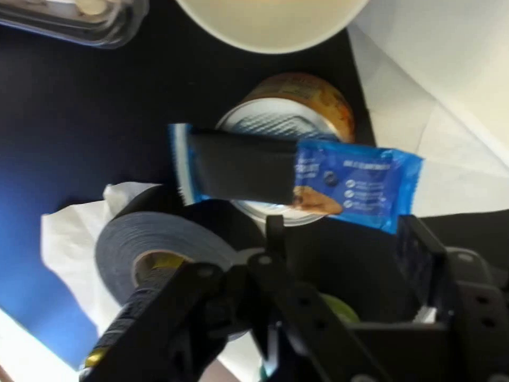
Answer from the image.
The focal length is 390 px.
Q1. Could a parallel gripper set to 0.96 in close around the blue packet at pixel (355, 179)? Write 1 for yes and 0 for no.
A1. 0

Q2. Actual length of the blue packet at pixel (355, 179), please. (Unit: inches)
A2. 2.2 in

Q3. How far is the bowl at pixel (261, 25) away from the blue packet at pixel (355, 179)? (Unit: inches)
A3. 3.9 in

